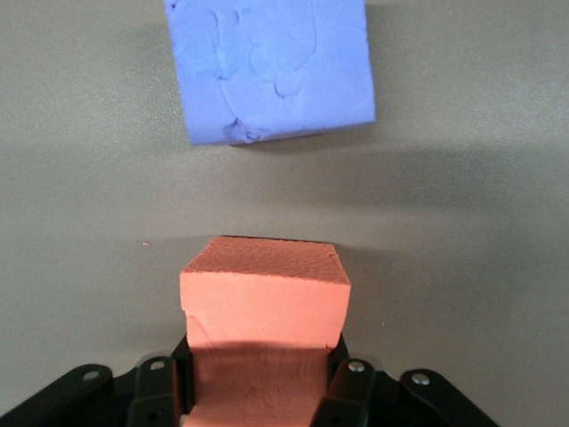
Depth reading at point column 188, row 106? Roughly 10.9 centimetres.
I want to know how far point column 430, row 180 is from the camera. Roughly 17.1 centimetres.
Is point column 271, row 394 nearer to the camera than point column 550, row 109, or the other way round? Point column 271, row 394.
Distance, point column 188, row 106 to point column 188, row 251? Roughly 9.5 centimetres.
